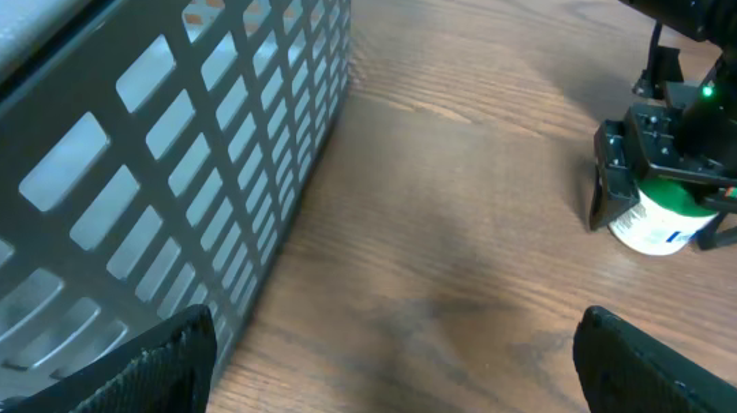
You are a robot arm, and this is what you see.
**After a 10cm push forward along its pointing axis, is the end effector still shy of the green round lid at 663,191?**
Yes

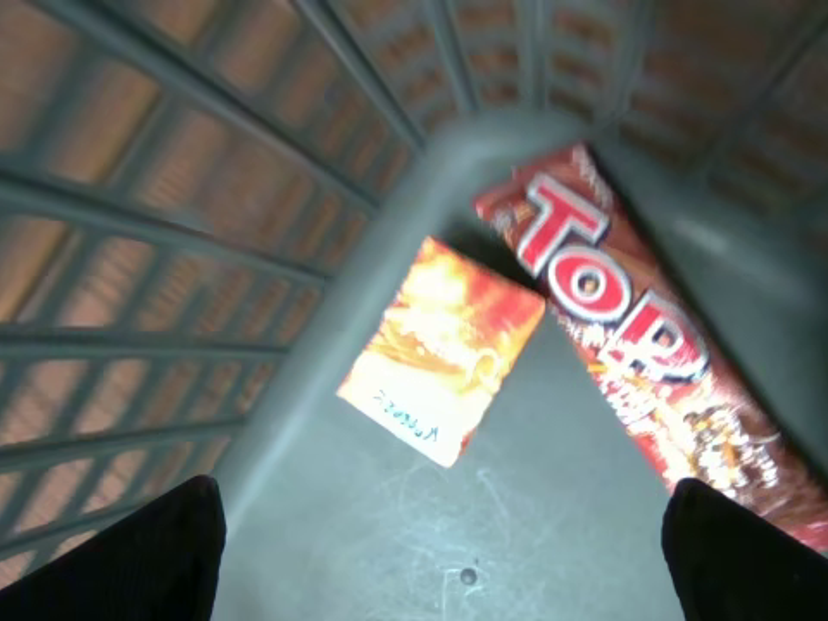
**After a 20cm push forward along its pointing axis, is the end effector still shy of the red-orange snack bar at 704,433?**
No

